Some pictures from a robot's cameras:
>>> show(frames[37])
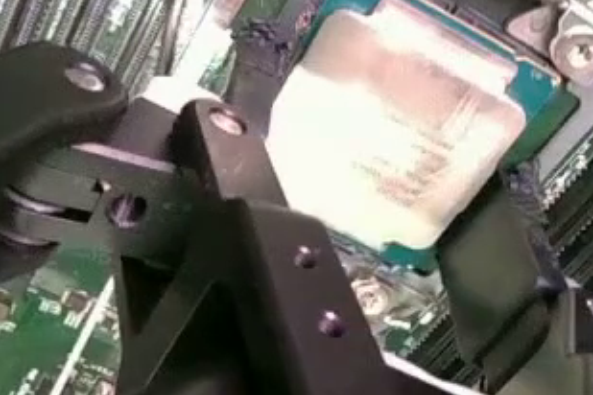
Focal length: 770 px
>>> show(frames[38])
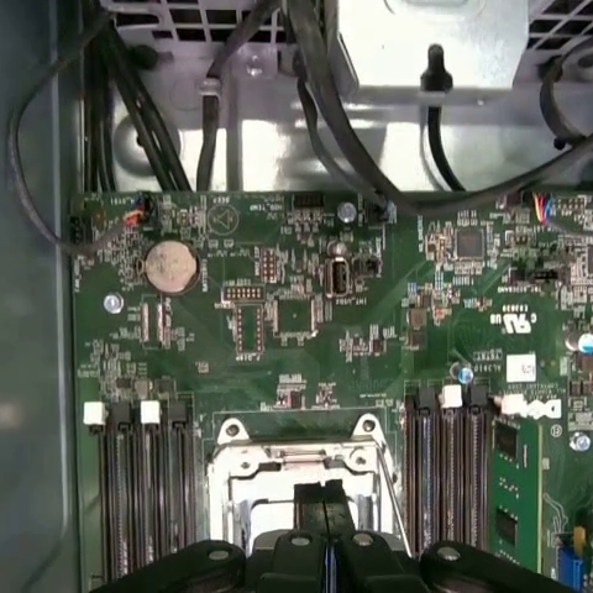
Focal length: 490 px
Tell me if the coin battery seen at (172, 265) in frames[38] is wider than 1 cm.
Yes.

